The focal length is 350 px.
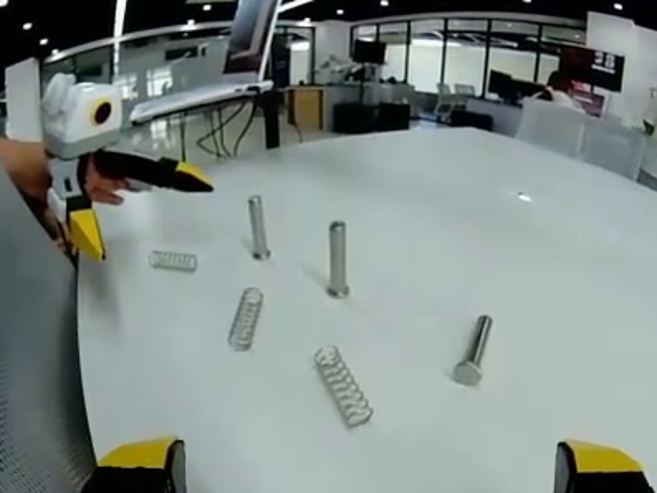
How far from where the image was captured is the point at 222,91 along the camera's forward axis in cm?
57.2

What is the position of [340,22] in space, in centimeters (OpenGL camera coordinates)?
(11.3, 403.1, -532.9)

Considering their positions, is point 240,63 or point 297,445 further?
point 240,63

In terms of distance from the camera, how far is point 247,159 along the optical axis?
0.703 metres

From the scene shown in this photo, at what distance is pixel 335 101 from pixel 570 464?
545.4cm

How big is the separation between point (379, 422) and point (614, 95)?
3829 mm

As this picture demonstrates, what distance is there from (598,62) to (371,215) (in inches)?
140.44

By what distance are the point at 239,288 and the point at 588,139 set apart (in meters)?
1.137

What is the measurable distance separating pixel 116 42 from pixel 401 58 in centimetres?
473.6

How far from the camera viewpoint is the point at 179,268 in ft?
1.046

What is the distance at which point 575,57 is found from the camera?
2445mm

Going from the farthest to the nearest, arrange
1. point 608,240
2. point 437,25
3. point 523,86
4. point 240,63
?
point 437,25
point 523,86
point 240,63
point 608,240

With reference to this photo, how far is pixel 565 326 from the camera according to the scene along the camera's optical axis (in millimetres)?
224

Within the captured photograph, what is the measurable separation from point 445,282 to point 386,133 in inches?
29.90

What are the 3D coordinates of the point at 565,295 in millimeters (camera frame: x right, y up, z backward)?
(212, -38, -261)

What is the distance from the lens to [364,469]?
142 mm

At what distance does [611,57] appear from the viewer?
2.123m

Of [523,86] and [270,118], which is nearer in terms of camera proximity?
[270,118]

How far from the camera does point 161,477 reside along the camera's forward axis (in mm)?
67

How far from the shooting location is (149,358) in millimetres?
213

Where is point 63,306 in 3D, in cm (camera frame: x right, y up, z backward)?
(-26.4, -4.8, -27.0)

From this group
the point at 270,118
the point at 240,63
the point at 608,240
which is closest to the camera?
the point at 608,240

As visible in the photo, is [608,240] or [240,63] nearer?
[608,240]
